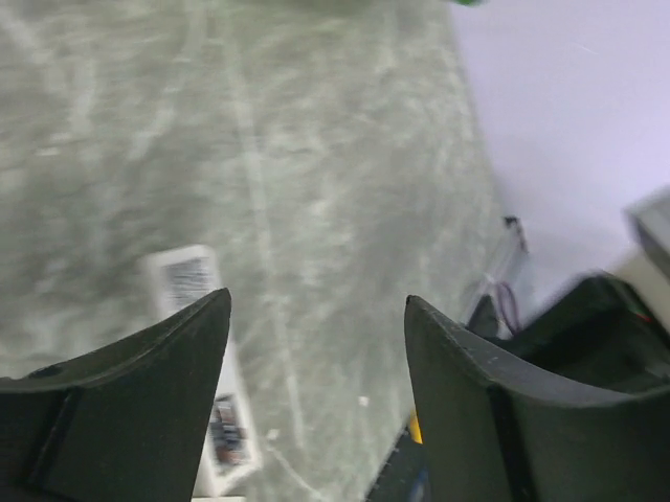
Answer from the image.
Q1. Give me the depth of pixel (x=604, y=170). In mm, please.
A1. About 575 millimeters from the camera.

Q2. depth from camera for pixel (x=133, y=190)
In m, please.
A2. I'd say 0.23 meters.

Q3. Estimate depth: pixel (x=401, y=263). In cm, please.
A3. Pixel (x=401, y=263) sits about 43 centimeters away.

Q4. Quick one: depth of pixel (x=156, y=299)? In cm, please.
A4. Looks like 24 centimeters.

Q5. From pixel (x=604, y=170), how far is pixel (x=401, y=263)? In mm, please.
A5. Approximately 367 millimeters.

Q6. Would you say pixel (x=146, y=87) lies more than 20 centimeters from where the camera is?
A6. Yes

